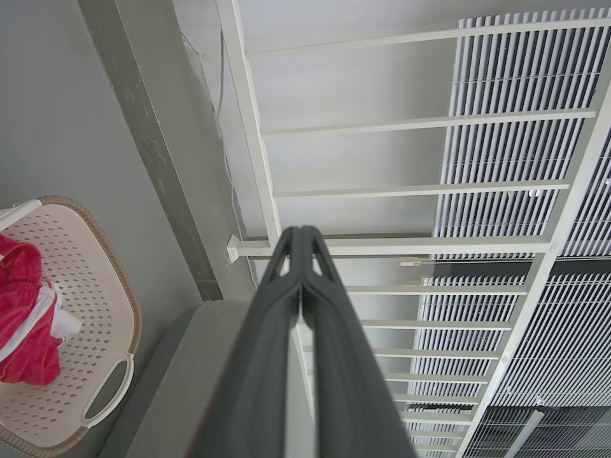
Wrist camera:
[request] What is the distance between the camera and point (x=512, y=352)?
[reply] 47 inches
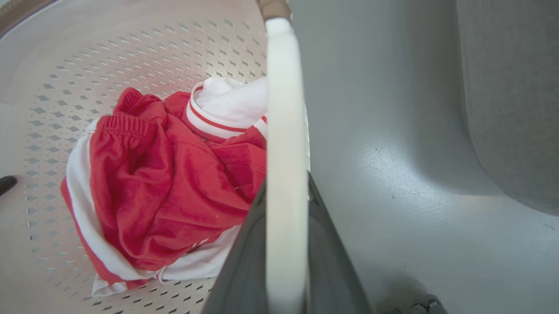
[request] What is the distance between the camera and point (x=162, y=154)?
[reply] 8 inches
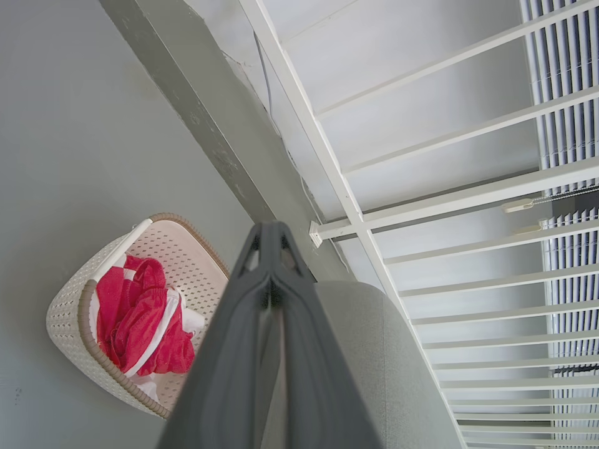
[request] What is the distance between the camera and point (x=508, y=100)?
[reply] 36 inches
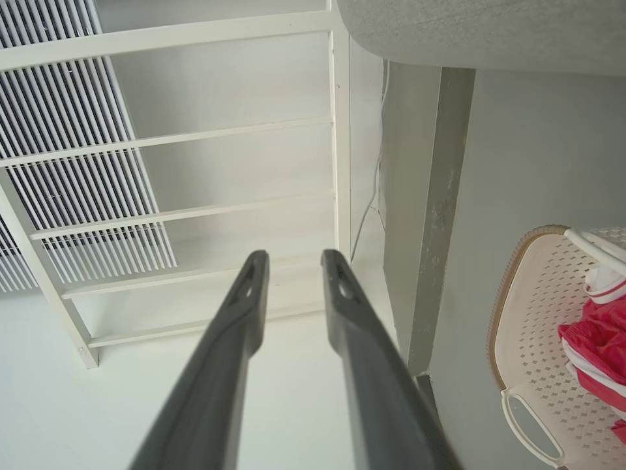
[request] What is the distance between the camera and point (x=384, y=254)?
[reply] 44 inches
